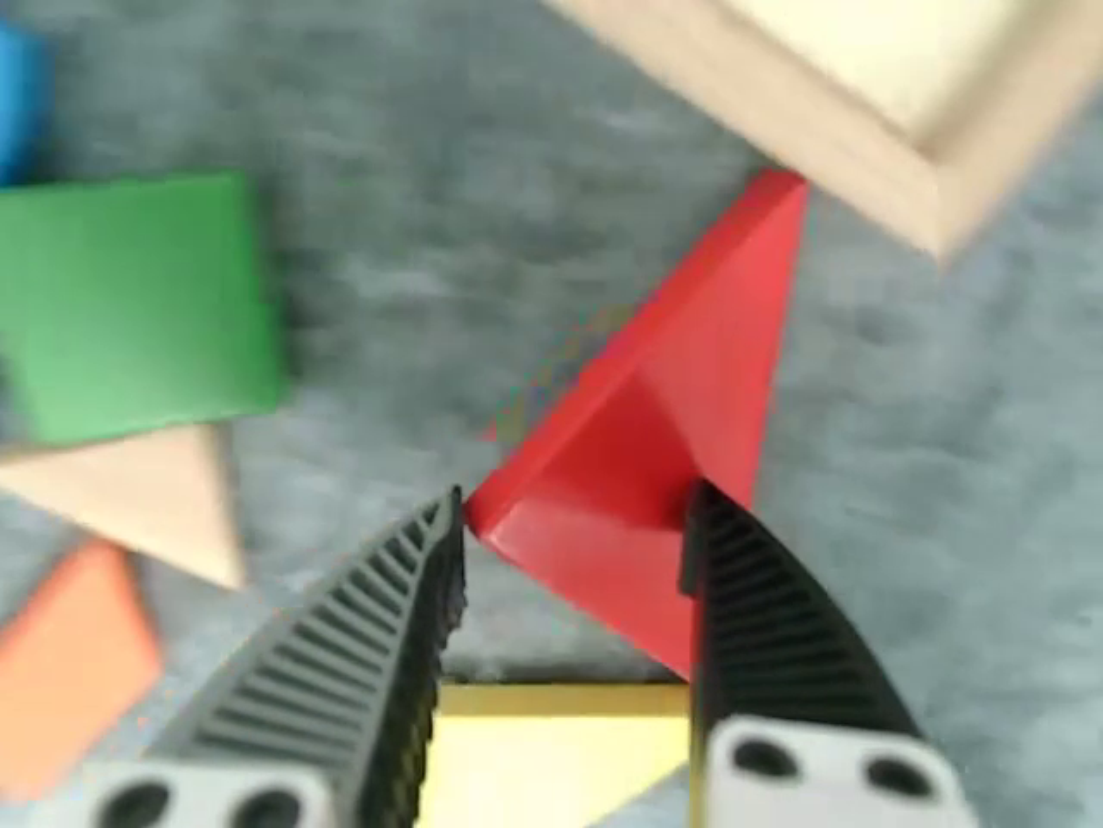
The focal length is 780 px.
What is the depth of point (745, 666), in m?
0.089
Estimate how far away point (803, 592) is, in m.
0.100
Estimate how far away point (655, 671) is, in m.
0.158
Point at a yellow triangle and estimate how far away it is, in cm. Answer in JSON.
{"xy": [523, 754], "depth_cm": 15.7}
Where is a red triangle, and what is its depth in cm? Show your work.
Position in the image: (664, 413)
Edge pixels: (570, 601), (794, 262)
Span in the image = √((794 − 570)² + (601 − 262)²) = 406 px
True span ≈ 6.6 cm
Distance = focal length × true span / span in the image = 780 × 6.6 / 406 = 12.7 cm
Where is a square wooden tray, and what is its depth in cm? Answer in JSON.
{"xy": [914, 107], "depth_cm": 11.4}
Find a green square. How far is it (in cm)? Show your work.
Position in the image: (140, 314)
Edge pixels: (118, 182), (152, 429)
Span in the image = √((152 − 118)² + (429 − 182)²) = 249 px
True span ≈ 3.7 cm
Distance = focal length × true span / span in the image = 780 × 3.7 / 249 = 11.6 cm
